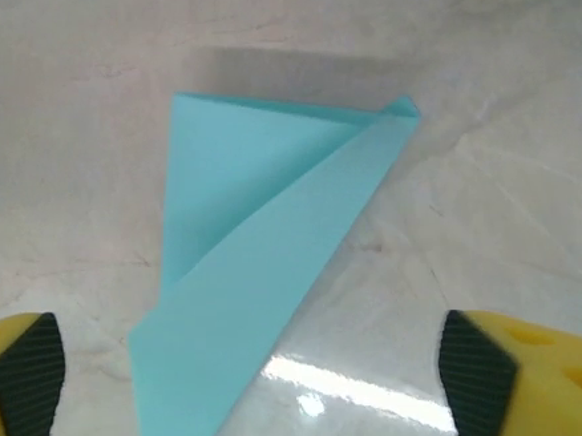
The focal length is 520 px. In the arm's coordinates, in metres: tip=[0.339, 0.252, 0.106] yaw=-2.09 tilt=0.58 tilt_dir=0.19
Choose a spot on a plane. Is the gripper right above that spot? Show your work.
Plane: pixel (250, 247)
Where the gripper would land: (359, 233)
Offset right in the picture ≈ -0.036 m
Offset up in the picture ≈ -0.006 m
Picture right, in the arm's axes = (cos(yaw), sin(yaw)) = (cos(-2.09), sin(-2.09)) = (-0.496, -0.868)
Picture up, in the arm's axes = (-sin(yaw), cos(yaw)) = (0.868, -0.496)
Move = offset right × picture right + offset up × picture up = -0.036 × (-0.496, -0.868) + (-0.006) × (0.868, -0.496) = (0.013, 0.034) m
Goal = tip + move = (0.339, 0.252) + (0.013, 0.034) = (0.352, 0.286) m
Distance to move = √(0.013² + 0.034²) = 0.036 m
Lined up (within 0.02 m)? 0.036 ≥ 0.02, so no
